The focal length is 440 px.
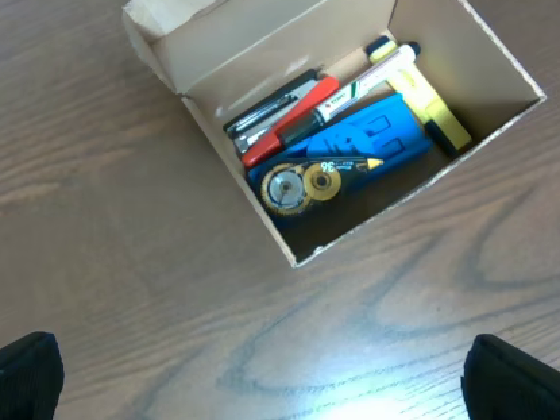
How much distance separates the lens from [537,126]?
37.5cm

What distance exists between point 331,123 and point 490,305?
0.639 feet

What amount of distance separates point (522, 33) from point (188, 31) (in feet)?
0.953

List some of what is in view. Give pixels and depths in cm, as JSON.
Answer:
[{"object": "table", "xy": [365, 405], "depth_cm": 35.0}]

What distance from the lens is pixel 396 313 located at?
35.8 centimetres

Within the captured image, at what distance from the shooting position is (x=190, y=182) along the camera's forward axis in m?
0.381

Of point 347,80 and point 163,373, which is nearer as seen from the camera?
point 163,373

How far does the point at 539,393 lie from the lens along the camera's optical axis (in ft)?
0.240

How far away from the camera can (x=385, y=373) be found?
35.2cm

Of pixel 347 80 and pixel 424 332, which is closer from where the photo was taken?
pixel 424 332

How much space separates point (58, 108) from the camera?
39.5 centimetres

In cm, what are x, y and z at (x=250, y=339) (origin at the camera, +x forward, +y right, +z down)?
(36.0, -2.5, 10.6)

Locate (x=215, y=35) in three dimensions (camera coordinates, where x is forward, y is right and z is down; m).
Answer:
(0.331, -0.050, -0.133)

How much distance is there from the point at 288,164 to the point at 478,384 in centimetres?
26.6

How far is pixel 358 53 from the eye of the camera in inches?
15.27

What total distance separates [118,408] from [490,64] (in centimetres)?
38.2

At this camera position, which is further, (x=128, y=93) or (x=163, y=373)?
(x=128, y=93)

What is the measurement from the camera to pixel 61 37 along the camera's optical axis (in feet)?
1.331
